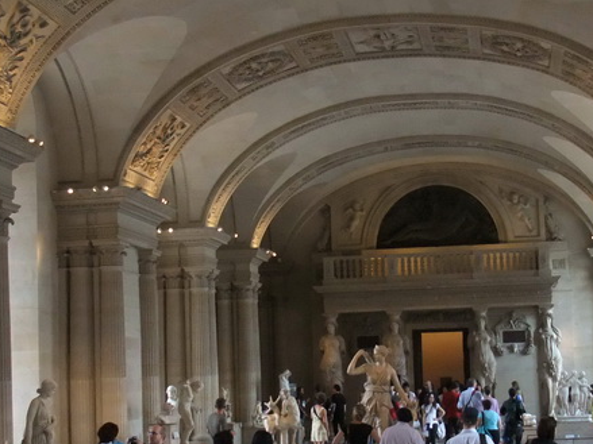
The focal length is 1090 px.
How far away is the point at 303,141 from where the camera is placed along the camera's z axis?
88.7 feet

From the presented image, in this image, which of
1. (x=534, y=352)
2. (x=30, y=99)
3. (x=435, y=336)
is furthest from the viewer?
(x=435, y=336)

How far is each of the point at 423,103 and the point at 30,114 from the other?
9.57 metres

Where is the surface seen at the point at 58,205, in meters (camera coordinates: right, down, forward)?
(-4.33, -0.28, 20.00)

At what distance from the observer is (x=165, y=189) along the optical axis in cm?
2458

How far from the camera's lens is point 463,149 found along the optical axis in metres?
30.2

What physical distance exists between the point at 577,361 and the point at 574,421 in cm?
754

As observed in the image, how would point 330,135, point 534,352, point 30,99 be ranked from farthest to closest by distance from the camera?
point 534,352
point 330,135
point 30,99

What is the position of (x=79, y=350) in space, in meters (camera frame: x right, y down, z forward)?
(-3.95, 2.34, 19.80)

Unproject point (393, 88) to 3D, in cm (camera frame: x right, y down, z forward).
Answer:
(216, -294, 2419)

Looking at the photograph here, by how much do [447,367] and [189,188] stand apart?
17890mm

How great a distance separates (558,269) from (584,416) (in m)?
7.25

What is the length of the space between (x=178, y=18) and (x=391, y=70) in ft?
20.5

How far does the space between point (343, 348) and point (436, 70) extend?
46.1ft

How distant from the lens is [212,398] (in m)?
25.0

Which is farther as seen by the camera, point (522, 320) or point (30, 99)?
point (522, 320)

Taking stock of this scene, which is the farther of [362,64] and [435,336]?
[435,336]

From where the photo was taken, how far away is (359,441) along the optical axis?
43.0 ft

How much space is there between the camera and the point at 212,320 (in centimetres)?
2513

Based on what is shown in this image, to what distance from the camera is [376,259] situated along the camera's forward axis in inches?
1349

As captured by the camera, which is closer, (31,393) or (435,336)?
(31,393)

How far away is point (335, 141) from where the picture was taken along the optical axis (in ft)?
92.7

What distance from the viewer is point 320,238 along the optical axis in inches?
1401
